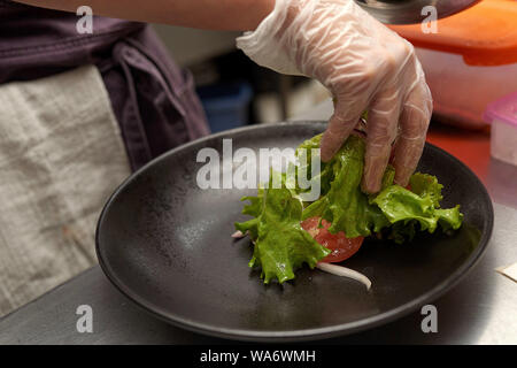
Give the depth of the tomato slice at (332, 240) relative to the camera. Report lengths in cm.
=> ~58.0 cm
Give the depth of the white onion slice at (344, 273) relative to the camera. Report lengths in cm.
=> ~55.7 cm
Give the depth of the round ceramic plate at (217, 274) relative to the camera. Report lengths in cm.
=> ~57.7 cm
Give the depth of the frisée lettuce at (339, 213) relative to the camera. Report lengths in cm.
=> ~57.1 cm
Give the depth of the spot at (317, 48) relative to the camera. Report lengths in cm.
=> ~55.0 cm
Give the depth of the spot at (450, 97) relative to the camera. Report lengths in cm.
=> ~71.0 cm
